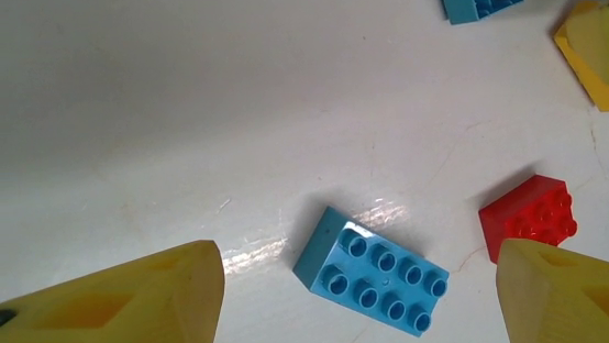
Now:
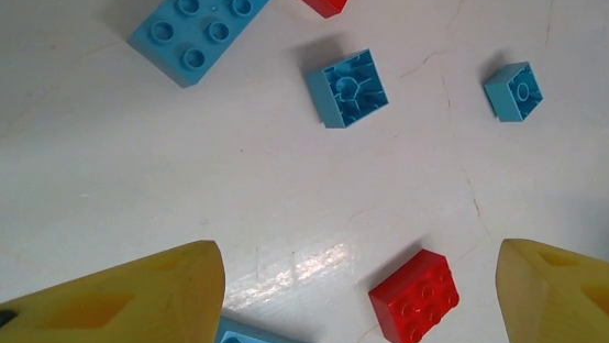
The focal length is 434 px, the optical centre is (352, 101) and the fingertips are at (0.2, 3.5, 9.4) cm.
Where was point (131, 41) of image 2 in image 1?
out of view
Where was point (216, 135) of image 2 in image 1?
[339, 18]
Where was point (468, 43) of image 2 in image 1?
out of view
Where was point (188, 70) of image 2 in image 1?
out of view
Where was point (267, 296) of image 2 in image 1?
[379, 195]
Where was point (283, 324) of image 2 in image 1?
[393, 229]
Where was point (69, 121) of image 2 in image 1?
out of view
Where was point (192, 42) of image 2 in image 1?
out of view
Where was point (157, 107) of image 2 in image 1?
out of view
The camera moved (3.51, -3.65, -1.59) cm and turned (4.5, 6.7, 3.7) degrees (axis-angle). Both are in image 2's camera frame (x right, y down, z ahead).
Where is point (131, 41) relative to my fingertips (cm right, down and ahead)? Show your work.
Match in image 1: out of view, so can't triangulate
Depth ≈ 17.9 cm
Right of the camera = (x − centre x) × depth ÷ focal length = (131 − 352) × 17.9 ÷ 434 = -9.1 cm
Down from the camera = (y − centre y) × depth ÷ focal length = (41 − 101) × 17.9 ÷ 434 = -2.5 cm
Offset = (right, down, depth) − fingertips = (-9.1, -2.5, 17.9) − (0.2, 3.5, 9.4) = (-9.3, -6.0, 8.5) cm
Between the fingers? no
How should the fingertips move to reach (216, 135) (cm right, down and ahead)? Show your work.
Match in image 1: (339, 18)
Lens distortion: small
Corrected for the turn = (339, 18) rotated by (-4.5, -6.7, -3.7) degrees = (284, 55)
Disparity in y = 55 − 135 = -80 px
Pixels from centre = 55 − 101 = -46 px
Depth = (focal length × move down − pixels from centre × move ahead) ÷ disparity = (434 × (-3.65) − (-46) × (-1.59)) ÷ (-80) = (-1584.1 − 73.14) ÷ (-80) = -1657.24 ÷ (-80) = 20.7 cm
Right of the camera = (x − centre x) × depth ÷ focal length = (216 − 352) × 20.7 ÷ 434 = -6.5 cm
Down from the camera = (y − centre y) × depth ÷ focal length = (135 − 101) × 20.7 ÷ 434 = 1.6 cm
Offset = (right, down, depth) − fingertips = (-6.5, 1.6, 20.7) − (0.2, 3.5, 9.4) = (-6.7, -1.9, 11.3) cm
Between the fingers? no
